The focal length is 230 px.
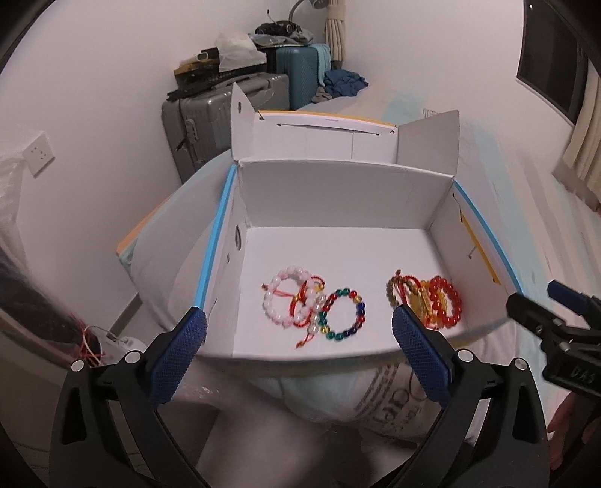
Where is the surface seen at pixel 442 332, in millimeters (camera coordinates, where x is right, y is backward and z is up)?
(198, -257, -118)

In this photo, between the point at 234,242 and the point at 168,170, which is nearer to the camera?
the point at 234,242

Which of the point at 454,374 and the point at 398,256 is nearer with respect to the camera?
the point at 454,374

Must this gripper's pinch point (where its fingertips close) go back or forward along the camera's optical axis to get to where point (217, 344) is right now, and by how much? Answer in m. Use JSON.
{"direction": "forward", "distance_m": 0.059}

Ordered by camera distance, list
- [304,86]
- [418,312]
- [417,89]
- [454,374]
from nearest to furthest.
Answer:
1. [454,374]
2. [418,312]
3. [304,86]
4. [417,89]

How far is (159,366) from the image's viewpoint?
0.202 feet

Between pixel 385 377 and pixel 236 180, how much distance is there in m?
0.305

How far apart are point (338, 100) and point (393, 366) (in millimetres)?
1040

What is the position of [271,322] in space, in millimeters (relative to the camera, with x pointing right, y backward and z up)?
(-34, -269, -92)

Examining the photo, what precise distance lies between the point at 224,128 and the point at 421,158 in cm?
52.7

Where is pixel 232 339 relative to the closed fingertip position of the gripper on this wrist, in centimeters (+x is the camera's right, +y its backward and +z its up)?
(-7.5, -11.3, -7.1)

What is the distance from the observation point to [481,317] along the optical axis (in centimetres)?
23.3

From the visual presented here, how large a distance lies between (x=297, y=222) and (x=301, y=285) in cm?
10.7

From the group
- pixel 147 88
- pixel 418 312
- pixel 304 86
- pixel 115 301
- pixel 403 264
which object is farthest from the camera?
pixel 304 86

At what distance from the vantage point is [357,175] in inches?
11.77

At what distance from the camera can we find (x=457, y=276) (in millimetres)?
296

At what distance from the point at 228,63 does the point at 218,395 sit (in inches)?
44.16

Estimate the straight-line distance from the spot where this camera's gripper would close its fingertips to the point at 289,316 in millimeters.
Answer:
152

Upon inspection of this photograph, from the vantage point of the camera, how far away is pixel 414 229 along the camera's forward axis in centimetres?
38.0

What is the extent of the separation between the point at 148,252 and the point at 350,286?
34.9 cm

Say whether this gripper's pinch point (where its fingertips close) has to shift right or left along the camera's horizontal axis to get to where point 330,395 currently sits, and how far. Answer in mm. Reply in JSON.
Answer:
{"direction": "right", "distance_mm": 39}

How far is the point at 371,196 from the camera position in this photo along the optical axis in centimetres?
32.8

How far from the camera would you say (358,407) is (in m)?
0.229

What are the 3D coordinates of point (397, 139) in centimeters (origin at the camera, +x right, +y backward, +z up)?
(24.3, -48.5, 26.4)

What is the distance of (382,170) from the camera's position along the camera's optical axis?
29.4 centimetres

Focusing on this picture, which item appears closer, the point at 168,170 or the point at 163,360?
the point at 163,360

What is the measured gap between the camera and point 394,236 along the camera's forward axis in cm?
36.7
